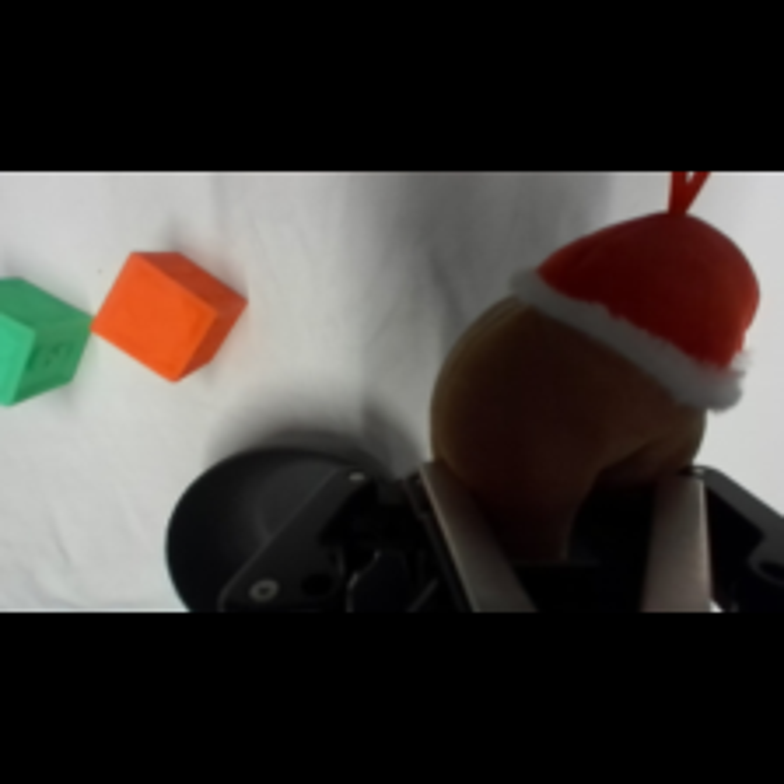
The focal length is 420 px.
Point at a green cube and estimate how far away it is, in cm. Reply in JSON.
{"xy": [40, 341], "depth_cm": 25.2}
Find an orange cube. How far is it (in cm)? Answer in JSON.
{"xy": [169, 316], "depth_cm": 24.0}
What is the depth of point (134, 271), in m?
0.232
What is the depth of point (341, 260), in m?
0.275
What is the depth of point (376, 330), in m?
0.289
